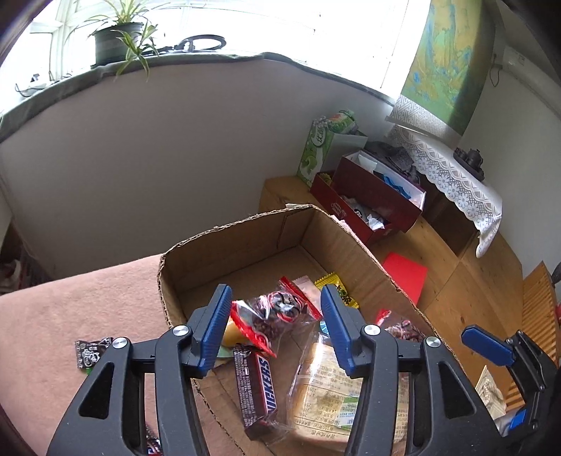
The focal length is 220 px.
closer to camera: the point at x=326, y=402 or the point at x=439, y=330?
point at x=326, y=402
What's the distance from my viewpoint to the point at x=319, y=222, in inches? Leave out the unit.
8.9
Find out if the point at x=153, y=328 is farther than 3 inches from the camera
Yes
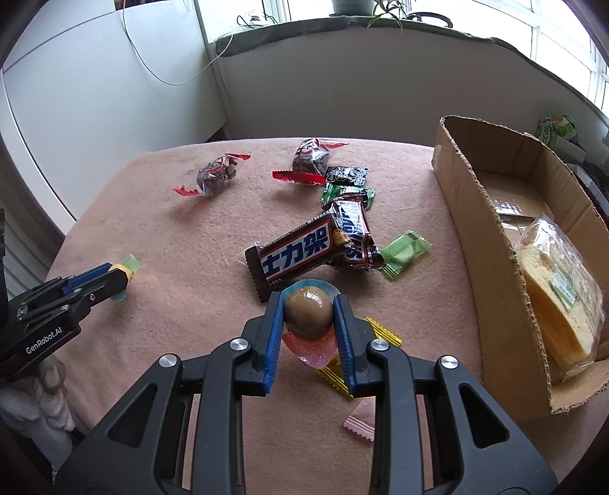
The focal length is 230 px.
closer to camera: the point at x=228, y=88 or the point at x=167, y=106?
point at x=167, y=106
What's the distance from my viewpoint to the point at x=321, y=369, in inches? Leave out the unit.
4.7
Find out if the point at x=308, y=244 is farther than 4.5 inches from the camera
Yes
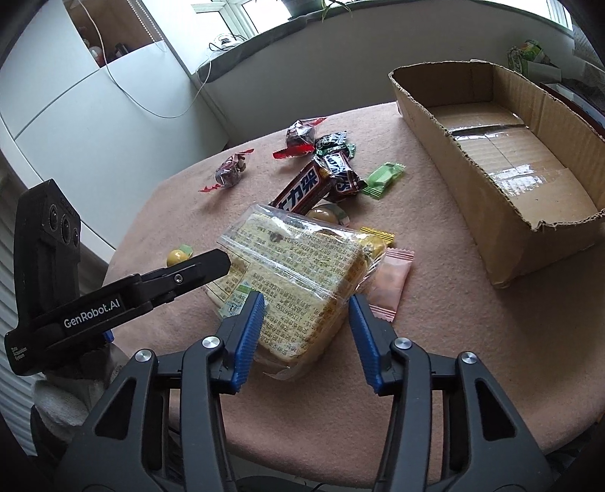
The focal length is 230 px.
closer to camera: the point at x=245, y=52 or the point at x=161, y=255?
point at x=161, y=255
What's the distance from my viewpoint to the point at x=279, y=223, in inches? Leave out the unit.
6.3
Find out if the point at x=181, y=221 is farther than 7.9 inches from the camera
Yes
